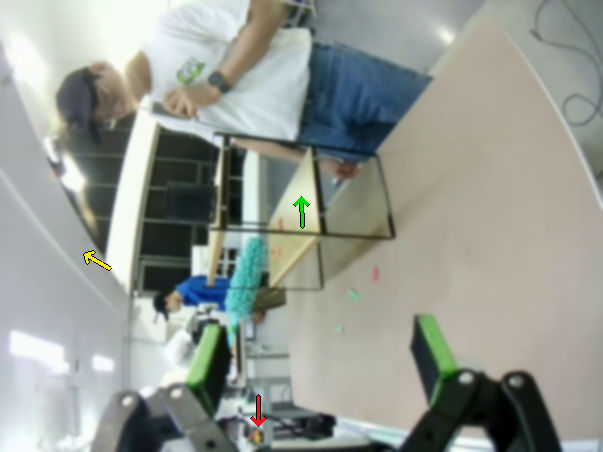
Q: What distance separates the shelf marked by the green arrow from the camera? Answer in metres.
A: 0.69 m
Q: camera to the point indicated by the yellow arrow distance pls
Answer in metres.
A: 3.25 m
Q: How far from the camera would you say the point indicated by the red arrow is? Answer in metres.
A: 2.13 m
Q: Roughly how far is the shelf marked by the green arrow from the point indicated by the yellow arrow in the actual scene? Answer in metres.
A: 3.55 m
